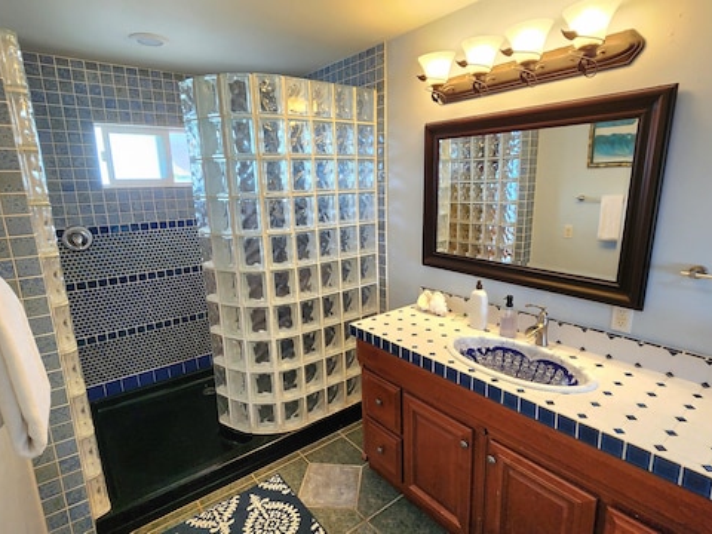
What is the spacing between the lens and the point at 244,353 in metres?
2.16

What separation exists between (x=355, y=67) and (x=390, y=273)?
1293mm

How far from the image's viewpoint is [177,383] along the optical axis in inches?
116

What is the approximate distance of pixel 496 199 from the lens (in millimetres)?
1801

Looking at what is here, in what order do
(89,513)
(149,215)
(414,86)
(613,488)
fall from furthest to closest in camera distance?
(149,215) > (414,86) > (89,513) > (613,488)

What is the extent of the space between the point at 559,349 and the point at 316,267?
126 centimetres

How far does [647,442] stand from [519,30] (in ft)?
4.58

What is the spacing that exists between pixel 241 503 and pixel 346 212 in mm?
1589

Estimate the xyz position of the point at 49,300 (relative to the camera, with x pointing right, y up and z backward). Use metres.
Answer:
(-1.15, -0.13, -1.46)

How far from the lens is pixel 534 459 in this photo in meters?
1.26

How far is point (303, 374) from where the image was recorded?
225 cm

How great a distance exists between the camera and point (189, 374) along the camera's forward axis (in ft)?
10.0

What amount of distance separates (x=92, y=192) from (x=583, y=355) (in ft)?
9.65

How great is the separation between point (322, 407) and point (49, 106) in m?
2.46

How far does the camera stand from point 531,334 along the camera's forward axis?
5.30 ft

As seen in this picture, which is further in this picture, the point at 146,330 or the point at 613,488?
the point at 146,330

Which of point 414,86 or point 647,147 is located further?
point 414,86

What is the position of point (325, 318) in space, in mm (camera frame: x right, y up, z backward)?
(-180, -304, -2304)

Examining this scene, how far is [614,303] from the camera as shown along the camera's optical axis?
4.71 ft

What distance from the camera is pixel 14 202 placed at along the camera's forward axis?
4.39 feet

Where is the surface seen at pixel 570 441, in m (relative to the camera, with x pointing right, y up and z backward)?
(0.64, -0.52, -1.14)

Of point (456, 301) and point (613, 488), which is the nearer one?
point (613, 488)

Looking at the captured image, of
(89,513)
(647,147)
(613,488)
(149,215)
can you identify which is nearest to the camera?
(613,488)
